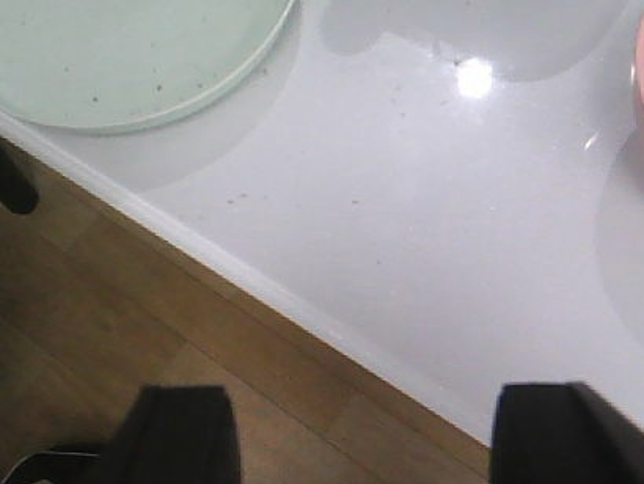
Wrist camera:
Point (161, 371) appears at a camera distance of 1142 millimetres.
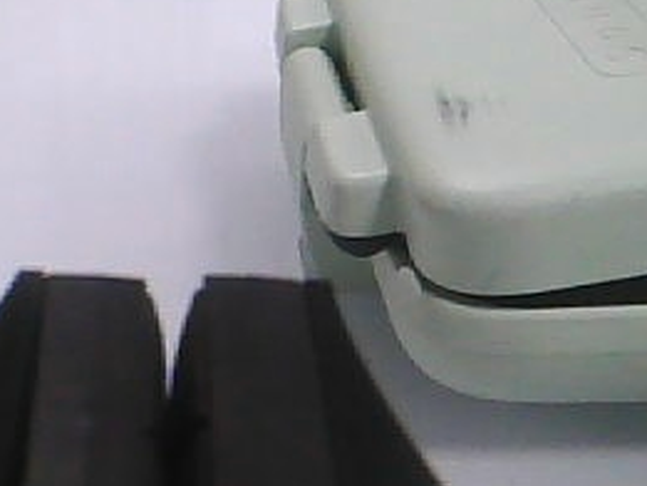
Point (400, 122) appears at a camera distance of 394 millimetres.
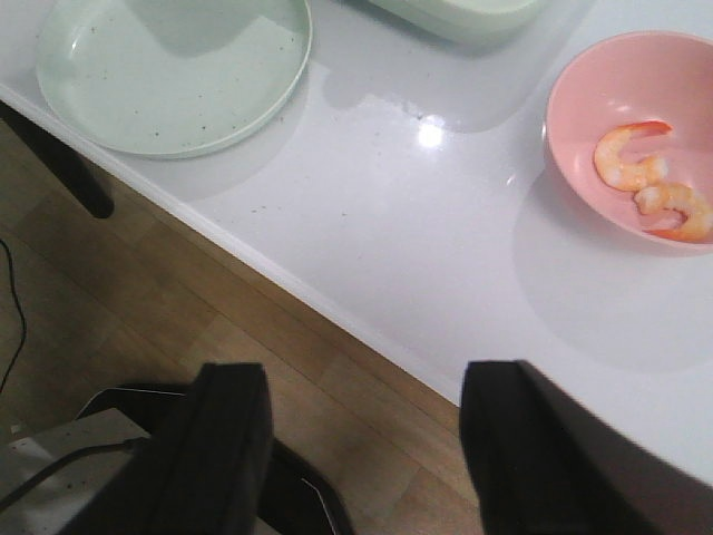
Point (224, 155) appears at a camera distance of 364 millimetres.
